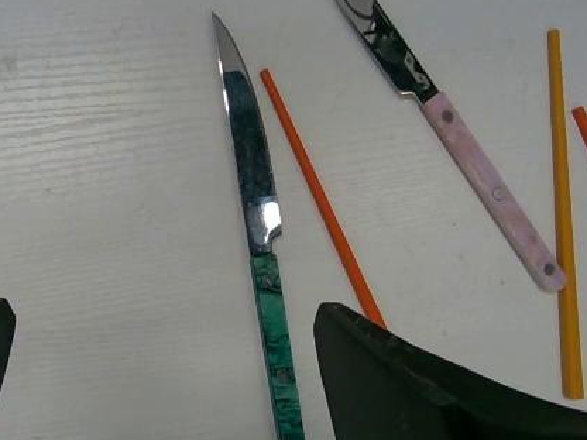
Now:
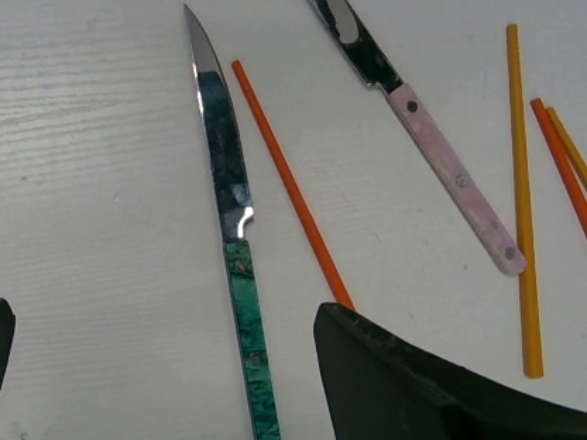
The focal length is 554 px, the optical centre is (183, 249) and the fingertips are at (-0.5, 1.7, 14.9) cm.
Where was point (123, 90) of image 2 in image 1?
[148, 100]
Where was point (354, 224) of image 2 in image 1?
[386, 238]
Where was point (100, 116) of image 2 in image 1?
[125, 126]
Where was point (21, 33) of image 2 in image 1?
[46, 42]
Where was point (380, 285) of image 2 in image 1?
[412, 301]
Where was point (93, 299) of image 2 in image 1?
[117, 313]
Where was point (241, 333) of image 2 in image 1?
[268, 350]
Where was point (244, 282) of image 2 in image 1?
[272, 297]
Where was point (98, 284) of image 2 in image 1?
[122, 297]
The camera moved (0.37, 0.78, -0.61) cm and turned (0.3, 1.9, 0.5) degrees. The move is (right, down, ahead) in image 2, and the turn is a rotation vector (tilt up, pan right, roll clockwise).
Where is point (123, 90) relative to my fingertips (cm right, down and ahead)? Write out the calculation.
In image 1: (148, 100)
Lens distortion: small
Corrected for the turn = (148, 100) rotated by (-0.3, -1.9, -0.5) degrees = (128, 103)
Parallax in y = 103 − 90 = 13 px
Pixels from centre = 103 − 249 = -146 px
Depth = (focal length × move down − pixels from centre × move ahead) ÷ parallax = (554 × 0.78 − (-146) × (-0.61)) ÷ 13 = (432.12 − 89.06) ÷ 13 = 343.06 ÷ 13 = 26.4 cm
Right of the camera = (x − centre x) × depth ÷ focal length = (123 − 183) × 26.4 ÷ 554 = -2.9 cm
Down from the camera = (y − centre y) × depth ÷ focal length = (90 − 249) × 26.4 ÷ 554 = -7.6 cm
Offset = (right, down, depth) − fingertips = (-2.9, -7.6, 26.4) − (-0.5, 1.7, 14.9) = (-2.4, -9.3, 11.5) cm
Is that point where the fingertips would close? no
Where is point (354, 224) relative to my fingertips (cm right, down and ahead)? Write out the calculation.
In image 1: (386, 238)
Lens distortion: small
Corrected for the turn = (386, 238) rotated by (-0.3, -1.9, -0.5) degrees = (365, 239)
Parallax in y = 239 − 224 = 15 px
Pixels from centre = 239 − 249 = -10 px
Depth = (focal length × move down − pixels from centre × move ahead) ÷ parallax = (554 × 0.78 − (-10) × (-0.61)) ÷ 15 = (432.12 − 6.1) ÷ 15 = 426.02 ÷ 15 = 28.4 cm
Right of the camera = (x − centre x) × depth ÷ focal length = (354 − 183) × 28.4 ÷ 554 = 8.8 cm
Down from the camera = (y − centre y) × depth ÷ focal length = (224 − 249) × 28.4 ÷ 554 = -1.3 cm
Offset = (right, down, depth) − fingertips = (8.8, -1.3, 28.4) − (-0.5, 1.7, 14.9) = (9.3, -3.0, 13.5) cm
Is that point where the fingertips would close? no
